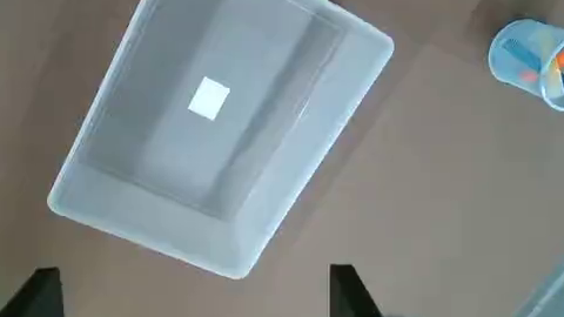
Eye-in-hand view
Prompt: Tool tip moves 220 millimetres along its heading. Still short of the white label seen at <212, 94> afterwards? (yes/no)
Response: Yes.

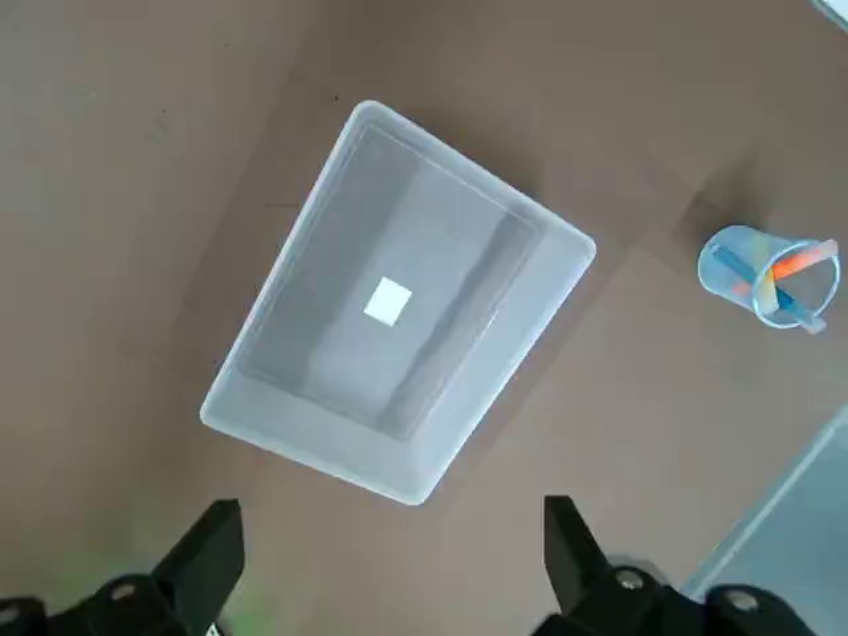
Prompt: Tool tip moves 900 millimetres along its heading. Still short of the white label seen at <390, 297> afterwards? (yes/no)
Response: No.

